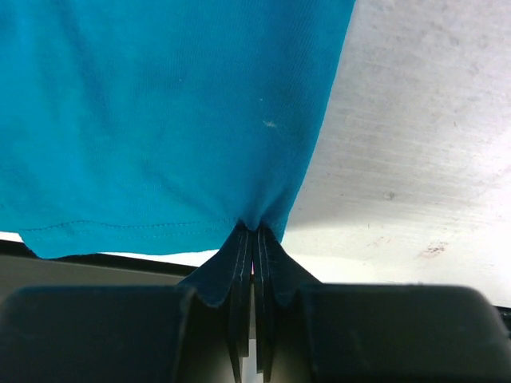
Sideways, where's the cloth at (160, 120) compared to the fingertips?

left 2.8 cm

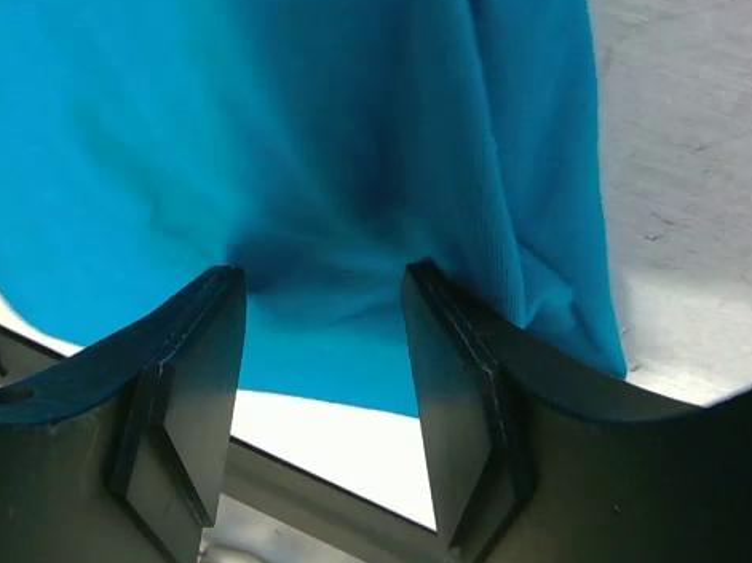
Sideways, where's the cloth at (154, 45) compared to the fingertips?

left 3.2 cm

